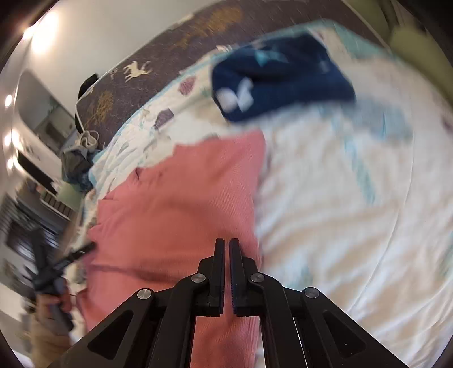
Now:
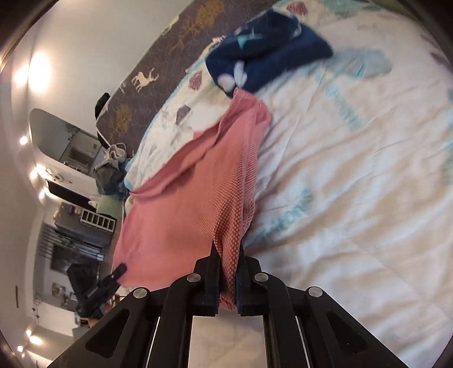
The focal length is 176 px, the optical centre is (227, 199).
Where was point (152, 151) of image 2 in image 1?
[123, 149]
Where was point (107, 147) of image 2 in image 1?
[80, 132]
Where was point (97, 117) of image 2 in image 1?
[79, 98]
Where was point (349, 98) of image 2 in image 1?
[368, 162]
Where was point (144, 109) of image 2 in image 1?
[126, 102]
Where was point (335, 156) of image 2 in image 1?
[346, 233]
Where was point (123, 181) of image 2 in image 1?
[88, 172]
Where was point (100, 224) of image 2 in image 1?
[59, 209]
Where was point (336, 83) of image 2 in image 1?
[356, 139]
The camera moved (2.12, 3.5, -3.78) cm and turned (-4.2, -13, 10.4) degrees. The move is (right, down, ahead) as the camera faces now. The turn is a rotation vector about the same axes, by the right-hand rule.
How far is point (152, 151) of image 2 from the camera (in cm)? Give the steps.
Match in image 1: (123, 149)
Lens distortion: too large to triangulate
Estimated depth ≈ 83.6 cm
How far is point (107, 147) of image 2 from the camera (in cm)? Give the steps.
Match in image 1: (80, 132)
Lens distortion: too large to triangulate
Estimated depth ≈ 125.6 cm
